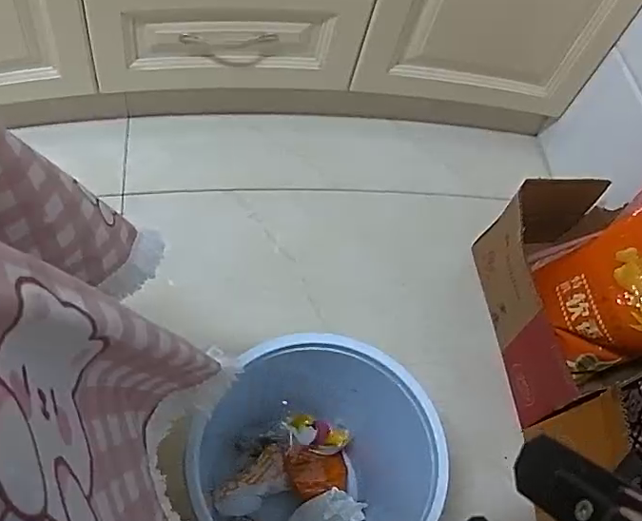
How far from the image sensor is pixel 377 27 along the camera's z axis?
0.832 m

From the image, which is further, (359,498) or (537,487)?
(359,498)

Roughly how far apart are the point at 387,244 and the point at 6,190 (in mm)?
719

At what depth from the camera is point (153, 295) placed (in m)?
0.826

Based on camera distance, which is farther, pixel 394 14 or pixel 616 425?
pixel 394 14

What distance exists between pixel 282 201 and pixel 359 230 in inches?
5.12

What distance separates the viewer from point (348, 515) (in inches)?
26.07

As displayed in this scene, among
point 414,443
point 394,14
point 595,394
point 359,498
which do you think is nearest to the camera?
point 414,443

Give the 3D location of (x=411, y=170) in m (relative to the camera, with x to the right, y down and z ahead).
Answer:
(0.157, -0.160, 1.010)

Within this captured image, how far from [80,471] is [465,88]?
0.946 meters

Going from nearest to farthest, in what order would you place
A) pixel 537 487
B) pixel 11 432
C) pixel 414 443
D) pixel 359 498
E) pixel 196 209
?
pixel 11 432 < pixel 537 487 < pixel 414 443 < pixel 359 498 < pixel 196 209

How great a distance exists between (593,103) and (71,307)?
994 mm

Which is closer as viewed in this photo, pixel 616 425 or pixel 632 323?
pixel 616 425

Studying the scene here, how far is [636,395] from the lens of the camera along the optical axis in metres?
0.578

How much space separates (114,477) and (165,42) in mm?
751

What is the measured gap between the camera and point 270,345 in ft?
1.778

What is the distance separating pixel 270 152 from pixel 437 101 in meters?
0.307

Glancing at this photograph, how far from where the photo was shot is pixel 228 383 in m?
0.329

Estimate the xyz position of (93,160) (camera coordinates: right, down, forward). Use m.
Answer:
(-0.369, -0.178, 0.913)

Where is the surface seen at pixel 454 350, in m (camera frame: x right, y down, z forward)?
(0.204, 0.132, 0.872)

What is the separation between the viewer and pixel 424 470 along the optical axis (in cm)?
54.5

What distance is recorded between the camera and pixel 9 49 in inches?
29.60

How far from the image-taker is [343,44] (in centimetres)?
86.3
